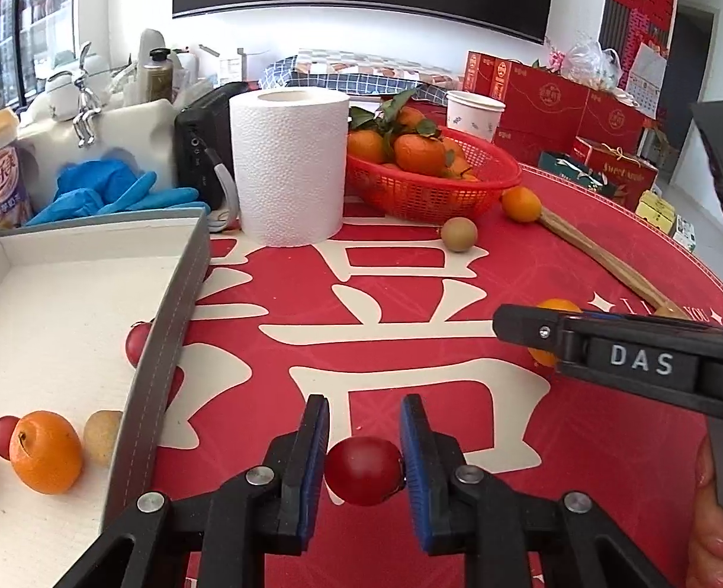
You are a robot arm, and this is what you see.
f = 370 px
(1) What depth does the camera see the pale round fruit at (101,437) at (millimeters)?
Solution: about 102 mm
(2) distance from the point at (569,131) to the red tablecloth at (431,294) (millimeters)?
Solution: about 1492 mm
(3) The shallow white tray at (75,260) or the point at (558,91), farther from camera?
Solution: the point at (558,91)
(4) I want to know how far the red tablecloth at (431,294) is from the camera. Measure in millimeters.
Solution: about 219 mm
